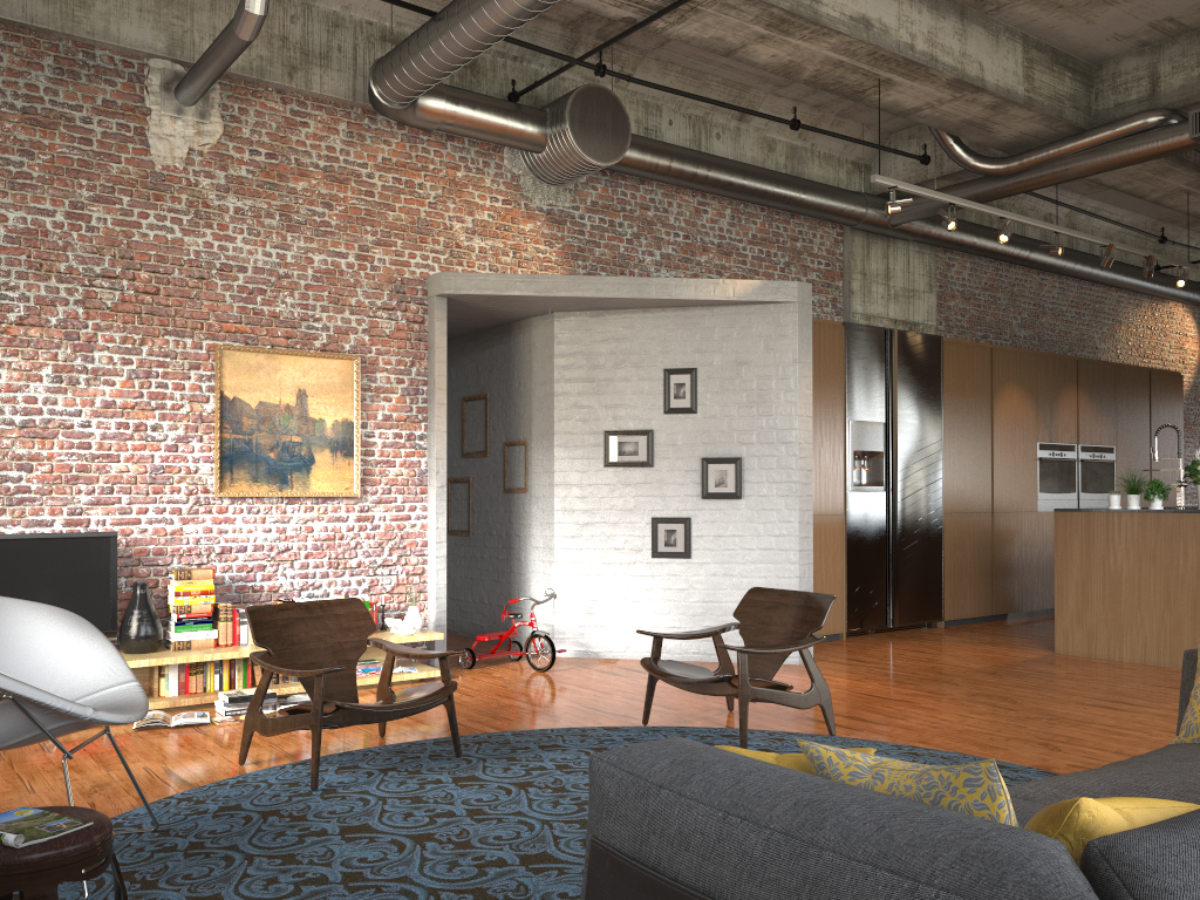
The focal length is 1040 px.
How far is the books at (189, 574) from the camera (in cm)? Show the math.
Endpoints: (168, 574), (214, 573)
True span ≈ 15.5 cm
Span in pixels = √((214 - 168)² + (574 - 573)²) = 46 px
Depth = focal length × true span / span in pixels = 1040 × 15.5 / 46 = 350.4 cm
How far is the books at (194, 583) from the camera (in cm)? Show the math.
Endpoints: (170, 583), (213, 582)
True span ≈ 14.5 cm
Span in pixels = √((213 - 170)² + (583 - 582)²) = 43 px
Depth = focal length × true span / span in pixels = 1040 × 14.5 / 43 = 350.7 cm
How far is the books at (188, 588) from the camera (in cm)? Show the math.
Endpoints: (167, 588), (214, 588)
True span ≈ 15.8 cm
Span in pixels = 214 - 167 = 47 px
Depth = focal length × true span / span in pixels = 1040 × 15.8 / 47 = 349.6 cm
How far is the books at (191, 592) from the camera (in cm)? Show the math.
Endpoints: (168, 592), (215, 592)
True span ≈ 15.6 cm
Span in pixels = 215 - 168 = 47 px
Depth = focal length × true span / span in pixels = 1040 × 15.6 / 47 = 345.2 cm
